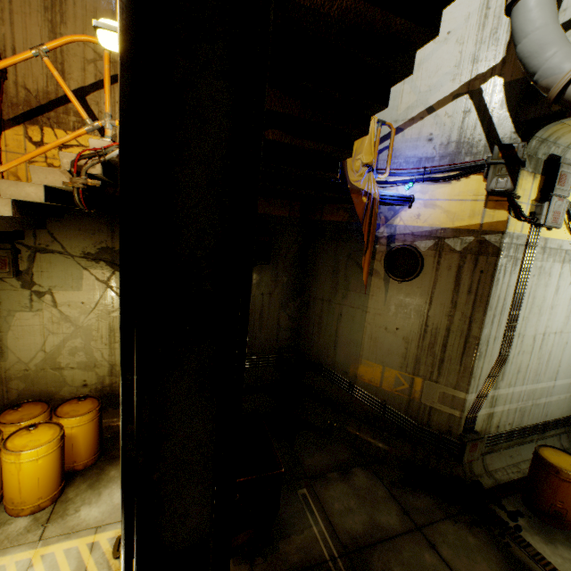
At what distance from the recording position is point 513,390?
21.1 ft

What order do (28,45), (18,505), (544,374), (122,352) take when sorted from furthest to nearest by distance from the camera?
(544,374), (28,45), (18,505), (122,352)

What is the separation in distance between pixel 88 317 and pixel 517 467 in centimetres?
1047

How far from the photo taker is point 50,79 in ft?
17.4

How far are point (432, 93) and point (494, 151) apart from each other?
184 centimetres

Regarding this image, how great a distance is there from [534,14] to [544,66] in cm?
73

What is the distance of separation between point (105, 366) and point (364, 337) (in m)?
6.15

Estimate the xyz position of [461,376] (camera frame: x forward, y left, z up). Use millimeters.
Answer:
(5934, -3662, -1901)

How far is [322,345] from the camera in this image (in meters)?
7.74

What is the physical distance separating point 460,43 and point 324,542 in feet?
30.5

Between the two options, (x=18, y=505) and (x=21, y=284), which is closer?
(x=18, y=505)

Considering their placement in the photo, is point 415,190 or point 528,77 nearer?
point 528,77

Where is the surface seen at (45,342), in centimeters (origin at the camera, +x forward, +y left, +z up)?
(609, 513, -121)

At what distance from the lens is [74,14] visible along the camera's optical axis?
5.23 meters

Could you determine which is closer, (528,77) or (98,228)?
(528,77)

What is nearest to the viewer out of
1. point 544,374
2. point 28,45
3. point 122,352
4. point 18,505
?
point 122,352

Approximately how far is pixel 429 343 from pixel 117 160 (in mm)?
6747

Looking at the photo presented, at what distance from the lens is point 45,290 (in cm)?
591

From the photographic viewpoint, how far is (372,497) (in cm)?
564

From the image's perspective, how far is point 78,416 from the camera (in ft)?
17.7

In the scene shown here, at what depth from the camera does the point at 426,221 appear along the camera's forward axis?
19.8 feet

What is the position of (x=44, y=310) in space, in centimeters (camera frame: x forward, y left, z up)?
(598, 505, -53)

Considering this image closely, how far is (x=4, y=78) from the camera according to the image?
16.5 ft
